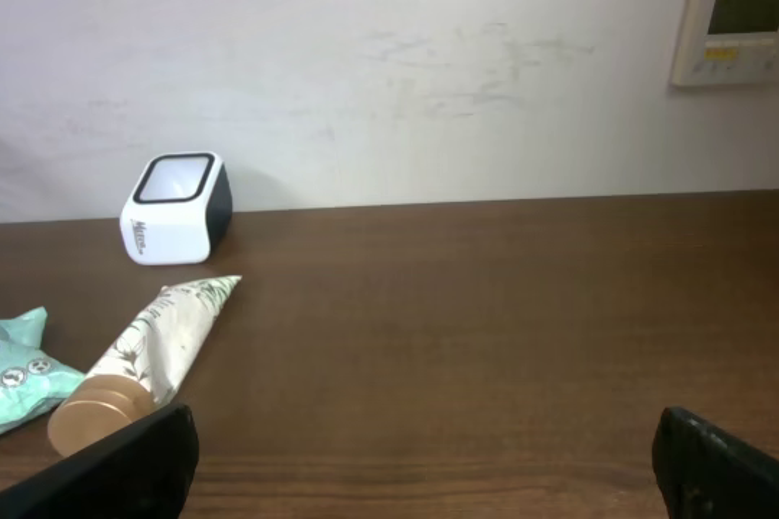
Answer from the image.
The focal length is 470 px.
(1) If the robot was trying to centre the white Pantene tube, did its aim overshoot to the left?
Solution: no
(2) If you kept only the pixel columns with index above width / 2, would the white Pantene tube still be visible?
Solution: no
